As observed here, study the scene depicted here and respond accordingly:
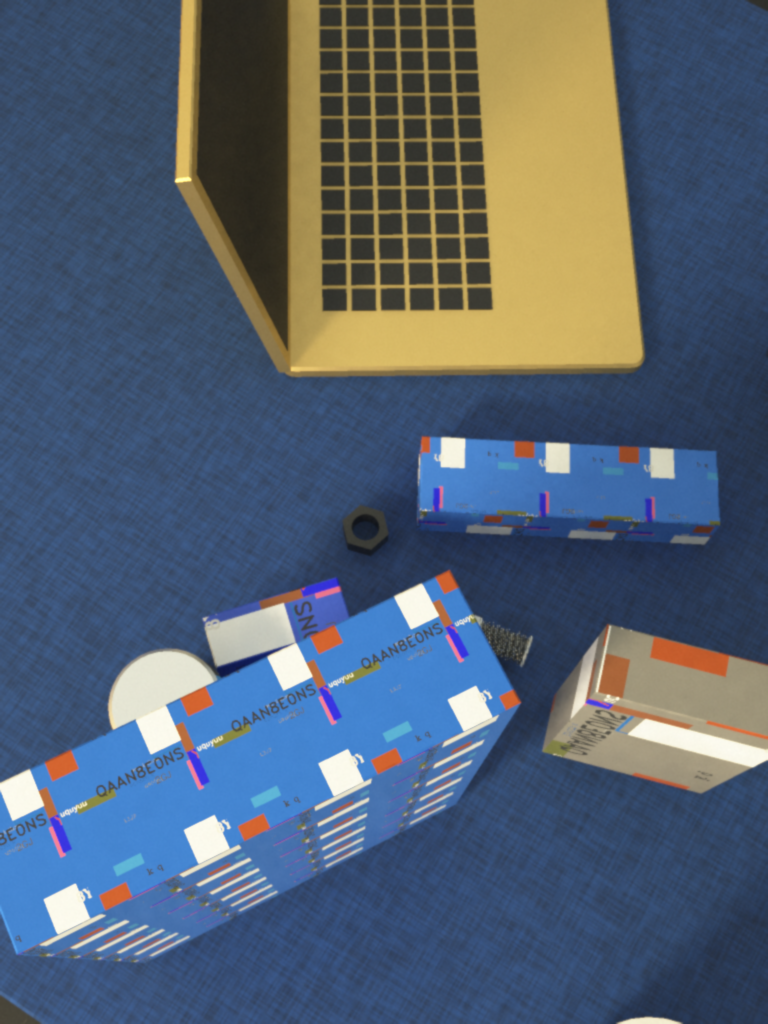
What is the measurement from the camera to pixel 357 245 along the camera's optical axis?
2.773ft

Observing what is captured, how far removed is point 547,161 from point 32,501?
412mm

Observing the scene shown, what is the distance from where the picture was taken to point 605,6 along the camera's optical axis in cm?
92.0

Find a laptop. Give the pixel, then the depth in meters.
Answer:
(414, 182), 0.863 meters

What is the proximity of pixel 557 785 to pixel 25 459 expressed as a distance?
15.07 inches

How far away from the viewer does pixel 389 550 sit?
78.7 cm

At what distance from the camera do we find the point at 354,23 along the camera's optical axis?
35.71 inches

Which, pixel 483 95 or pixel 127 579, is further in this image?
pixel 483 95

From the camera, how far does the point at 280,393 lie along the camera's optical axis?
0.821 meters

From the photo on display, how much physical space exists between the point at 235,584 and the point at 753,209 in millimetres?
439

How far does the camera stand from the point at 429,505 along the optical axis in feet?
2.488

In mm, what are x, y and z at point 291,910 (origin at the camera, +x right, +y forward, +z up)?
(-52, 713, -223)

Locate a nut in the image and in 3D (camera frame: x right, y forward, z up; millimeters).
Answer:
(365, 517), at (-11, 786, -3)

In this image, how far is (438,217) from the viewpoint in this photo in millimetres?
854

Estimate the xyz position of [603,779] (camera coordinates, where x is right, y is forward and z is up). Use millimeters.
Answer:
(128, 743, -156)

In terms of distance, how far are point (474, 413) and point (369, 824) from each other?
1.022 feet

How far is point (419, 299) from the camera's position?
32.78 inches

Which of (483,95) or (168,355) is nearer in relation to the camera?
(168,355)

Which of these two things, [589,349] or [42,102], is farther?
[42,102]
